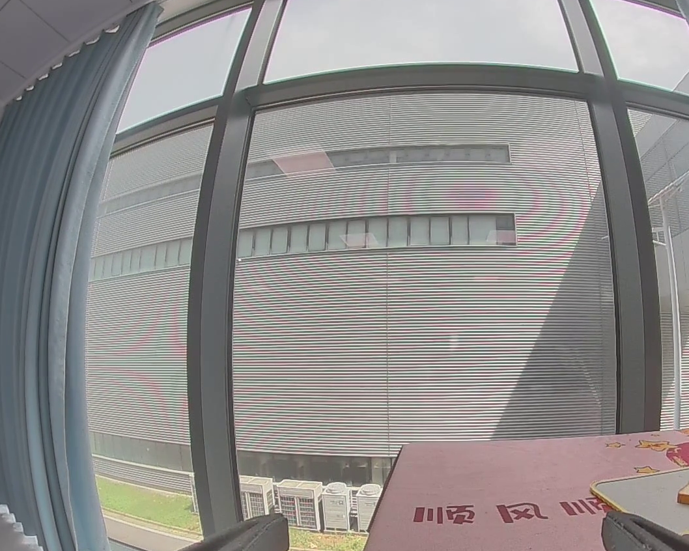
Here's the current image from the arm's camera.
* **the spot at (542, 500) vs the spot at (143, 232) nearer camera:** The spot at (542, 500)
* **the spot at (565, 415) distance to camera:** 84.4 cm
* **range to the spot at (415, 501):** 35.1 cm
